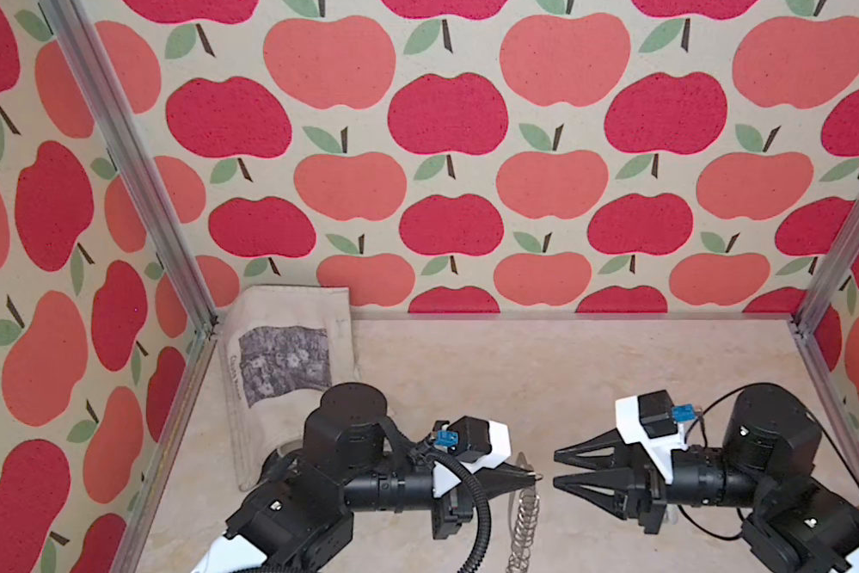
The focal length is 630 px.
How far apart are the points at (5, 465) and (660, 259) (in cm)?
105.7
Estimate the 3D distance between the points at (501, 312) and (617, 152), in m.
0.386
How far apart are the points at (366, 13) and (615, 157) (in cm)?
43.8
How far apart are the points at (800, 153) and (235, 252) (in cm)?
100.1
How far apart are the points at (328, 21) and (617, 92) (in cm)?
43.5
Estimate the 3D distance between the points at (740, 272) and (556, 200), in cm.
39.9
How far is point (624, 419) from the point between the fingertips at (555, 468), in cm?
11.4
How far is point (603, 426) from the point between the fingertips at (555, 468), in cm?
47.5
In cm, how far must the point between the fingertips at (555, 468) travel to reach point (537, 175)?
60.5
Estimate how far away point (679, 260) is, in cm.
118.7
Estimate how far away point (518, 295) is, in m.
1.247
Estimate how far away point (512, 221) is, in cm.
112.9
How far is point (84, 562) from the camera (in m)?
0.884
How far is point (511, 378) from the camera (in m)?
1.159
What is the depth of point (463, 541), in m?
0.938
